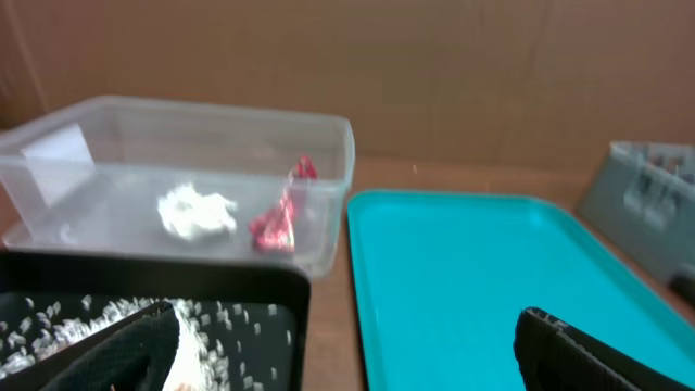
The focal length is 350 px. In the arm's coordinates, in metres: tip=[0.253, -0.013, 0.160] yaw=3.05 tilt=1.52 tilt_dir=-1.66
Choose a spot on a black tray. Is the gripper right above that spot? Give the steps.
Black tray: pixel (47, 277)
Spot straight below the gripper: below the picture
Gap right in the picture ~ -0.234 m
Gap up in the picture ~ 0.151 m
Picture right, in the arm's axes = (cos(yaw), sin(yaw)) = (cos(3.05), sin(3.05)) = (-0.996, 0.091)
Picture up, in the arm's axes = (-sin(yaw), cos(yaw)) = (-0.091, -0.996)
Move = gap right * picture right + gap up * picture up = -0.234 * (-0.996, 0.091) + 0.151 * (-0.091, -0.996) = (0.219, -0.172) m
Target = tip + move = (0.253, -0.013) + (0.219, -0.172) = (0.472, -0.185) m
Distance to move = sqrt(0.219**2 + (-0.172)**2) = 0.278 m
Lined up (within 0.02 m)? 0.278 >= 0.02, so no
